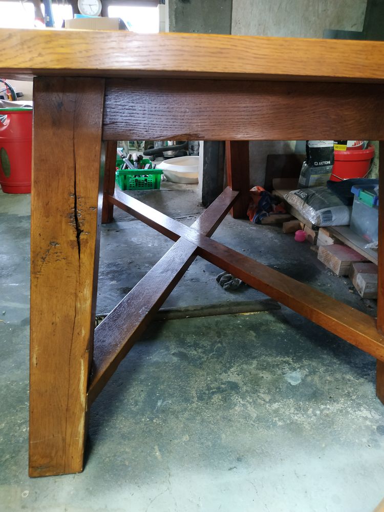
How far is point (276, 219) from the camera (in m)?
2.084
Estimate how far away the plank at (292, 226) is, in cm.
198.8
